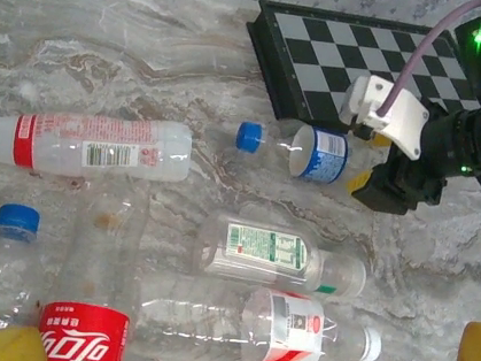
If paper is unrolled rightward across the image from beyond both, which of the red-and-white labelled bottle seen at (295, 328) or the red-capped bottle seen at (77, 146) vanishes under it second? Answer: the red-and-white labelled bottle
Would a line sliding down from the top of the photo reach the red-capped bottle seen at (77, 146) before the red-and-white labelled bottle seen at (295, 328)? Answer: yes
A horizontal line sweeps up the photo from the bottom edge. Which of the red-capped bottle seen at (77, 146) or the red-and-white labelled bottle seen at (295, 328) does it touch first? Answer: the red-and-white labelled bottle
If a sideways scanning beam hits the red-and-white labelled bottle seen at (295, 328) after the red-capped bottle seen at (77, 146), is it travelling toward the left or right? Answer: right
